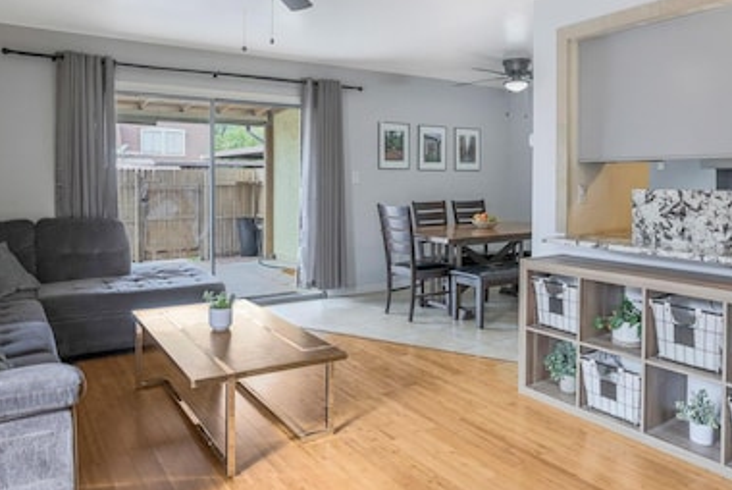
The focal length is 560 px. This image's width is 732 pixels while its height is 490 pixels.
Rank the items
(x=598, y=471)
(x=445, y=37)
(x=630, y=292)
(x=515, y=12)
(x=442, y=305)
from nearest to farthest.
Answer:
(x=598, y=471), (x=630, y=292), (x=515, y=12), (x=445, y=37), (x=442, y=305)

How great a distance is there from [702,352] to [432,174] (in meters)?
4.31

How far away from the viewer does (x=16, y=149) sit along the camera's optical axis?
4.35 meters

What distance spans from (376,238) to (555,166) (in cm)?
304

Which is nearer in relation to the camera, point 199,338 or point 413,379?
point 199,338

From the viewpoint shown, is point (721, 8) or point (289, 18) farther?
point (289, 18)

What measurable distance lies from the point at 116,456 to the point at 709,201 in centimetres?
298

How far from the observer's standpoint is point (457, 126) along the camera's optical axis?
22.1 ft

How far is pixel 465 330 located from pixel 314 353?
7.33ft

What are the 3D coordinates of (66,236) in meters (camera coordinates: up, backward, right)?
(0.08, -4.36, -2.31)

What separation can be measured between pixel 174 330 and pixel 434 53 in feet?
11.7

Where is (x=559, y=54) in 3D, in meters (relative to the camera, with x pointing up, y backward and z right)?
(1.16, -3.32, 1.18)

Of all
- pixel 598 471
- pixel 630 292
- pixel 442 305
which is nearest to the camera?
pixel 598 471

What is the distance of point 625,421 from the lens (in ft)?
9.47

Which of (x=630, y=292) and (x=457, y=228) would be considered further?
(x=457, y=228)

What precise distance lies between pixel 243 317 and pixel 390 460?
119cm

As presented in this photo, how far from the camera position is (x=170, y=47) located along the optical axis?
4.85 metres

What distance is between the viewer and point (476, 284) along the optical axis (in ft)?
15.1

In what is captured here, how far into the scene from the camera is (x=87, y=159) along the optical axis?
14.8 feet

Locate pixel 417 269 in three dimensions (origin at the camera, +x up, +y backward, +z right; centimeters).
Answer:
(-19, -499, 45)

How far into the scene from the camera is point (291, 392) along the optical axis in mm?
3339

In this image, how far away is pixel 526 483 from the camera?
2.43 m

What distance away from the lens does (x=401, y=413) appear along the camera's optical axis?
3.09m
